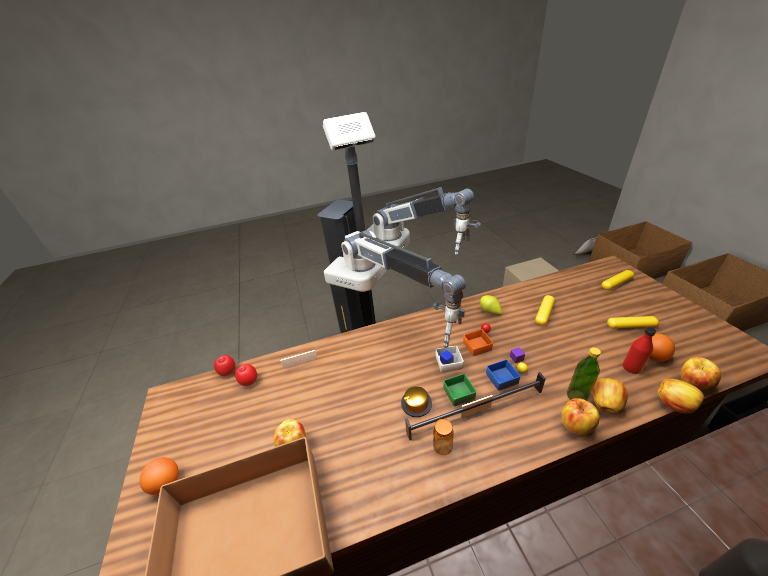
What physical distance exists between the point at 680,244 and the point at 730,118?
106.2 centimetres

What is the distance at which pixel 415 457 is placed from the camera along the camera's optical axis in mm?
1245

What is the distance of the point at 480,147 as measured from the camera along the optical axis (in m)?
5.72

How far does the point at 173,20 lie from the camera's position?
3.76 meters

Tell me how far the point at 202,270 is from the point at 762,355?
4577mm

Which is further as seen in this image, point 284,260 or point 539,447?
point 284,260

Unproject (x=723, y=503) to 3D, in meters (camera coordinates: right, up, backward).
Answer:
(0.774, -0.491, -0.801)

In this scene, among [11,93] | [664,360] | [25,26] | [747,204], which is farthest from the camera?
[11,93]

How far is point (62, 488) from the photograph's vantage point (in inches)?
85.86

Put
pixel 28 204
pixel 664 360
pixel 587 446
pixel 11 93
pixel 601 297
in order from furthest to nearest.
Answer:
1. pixel 28 204
2. pixel 11 93
3. pixel 601 297
4. pixel 664 360
5. pixel 587 446

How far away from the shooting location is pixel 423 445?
4.193 feet

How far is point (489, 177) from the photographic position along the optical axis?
18.596 feet

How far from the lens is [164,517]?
3.496 ft

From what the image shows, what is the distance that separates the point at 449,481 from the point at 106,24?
517.9cm

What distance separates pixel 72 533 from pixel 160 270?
2.88 m

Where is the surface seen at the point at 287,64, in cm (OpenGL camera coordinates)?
(-118.0, 273.3, -429.5)

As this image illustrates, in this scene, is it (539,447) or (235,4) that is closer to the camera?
(539,447)

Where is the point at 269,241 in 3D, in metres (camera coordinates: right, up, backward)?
(-1.482, 0.602, -4.547)

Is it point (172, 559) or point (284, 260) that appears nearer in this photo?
point (172, 559)

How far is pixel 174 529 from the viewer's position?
110.2 centimetres

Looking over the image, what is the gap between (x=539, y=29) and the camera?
16.379ft

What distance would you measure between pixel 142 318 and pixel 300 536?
3.25 meters

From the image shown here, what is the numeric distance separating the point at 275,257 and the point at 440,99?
3.30 meters
